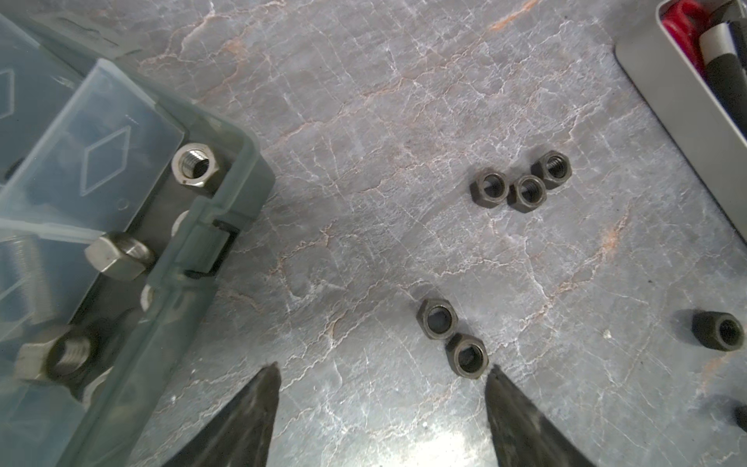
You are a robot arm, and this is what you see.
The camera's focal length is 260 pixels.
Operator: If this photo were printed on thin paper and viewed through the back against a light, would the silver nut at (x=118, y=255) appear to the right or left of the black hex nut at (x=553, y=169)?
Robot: right
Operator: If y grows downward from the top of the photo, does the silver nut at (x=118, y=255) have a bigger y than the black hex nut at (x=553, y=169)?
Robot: yes
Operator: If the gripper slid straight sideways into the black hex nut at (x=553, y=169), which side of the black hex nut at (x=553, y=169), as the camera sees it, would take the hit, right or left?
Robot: left
